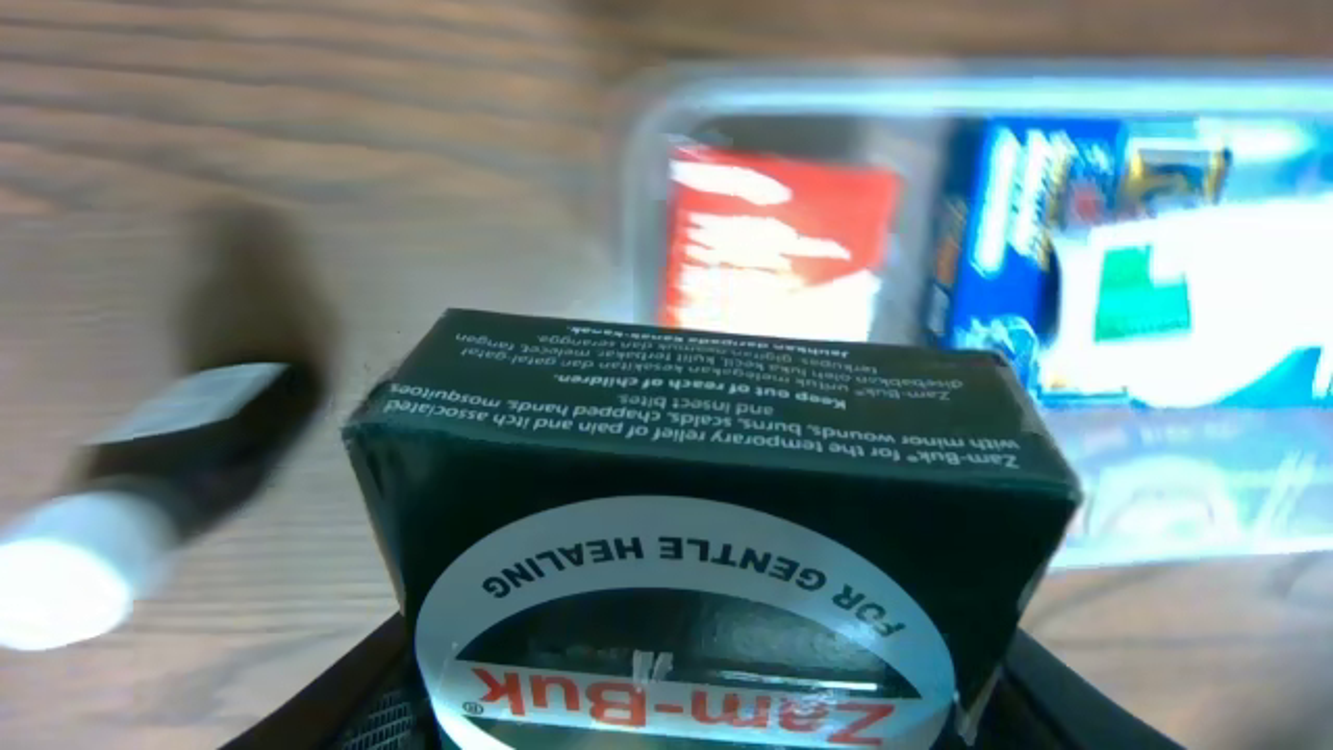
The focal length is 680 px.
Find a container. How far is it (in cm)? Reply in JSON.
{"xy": [1167, 94], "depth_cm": 24.8}
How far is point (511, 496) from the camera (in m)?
0.06
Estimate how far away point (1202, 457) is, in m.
0.29
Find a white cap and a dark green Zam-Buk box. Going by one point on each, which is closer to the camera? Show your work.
White cap: pixel (71, 576), depth ~ 15.0 cm
Dark green Zam-Buk box: pixel (709, 469), depth ~ 5.7 cm
Depths: 5.7 < 15.0
Closer to the camera: dark green Zam-Buk box
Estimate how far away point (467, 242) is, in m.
0.24
